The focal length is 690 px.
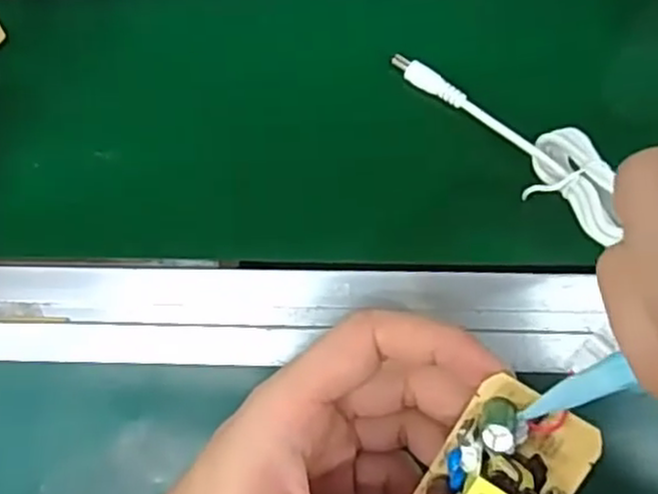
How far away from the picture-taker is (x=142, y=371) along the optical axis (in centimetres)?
34.2

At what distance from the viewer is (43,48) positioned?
33.2 cm

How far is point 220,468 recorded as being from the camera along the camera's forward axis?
0.22 m

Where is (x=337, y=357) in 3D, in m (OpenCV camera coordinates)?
(0.002, 0.034, 0.226)

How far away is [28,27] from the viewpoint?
32.7 centimetres

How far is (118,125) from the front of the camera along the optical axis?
356 millimetres

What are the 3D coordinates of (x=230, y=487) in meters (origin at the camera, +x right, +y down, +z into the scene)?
(-0.031, 0.072, 0.219)

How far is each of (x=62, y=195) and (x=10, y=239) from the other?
33 millimetres

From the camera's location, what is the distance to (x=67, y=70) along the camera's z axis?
340 mm

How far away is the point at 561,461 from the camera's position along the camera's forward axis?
0.22 metres

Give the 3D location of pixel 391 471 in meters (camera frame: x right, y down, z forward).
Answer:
(0.021, 0.080, 0.265)

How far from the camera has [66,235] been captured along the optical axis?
342mm

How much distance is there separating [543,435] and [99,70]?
0.27 m

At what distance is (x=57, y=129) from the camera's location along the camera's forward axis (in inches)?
13.41
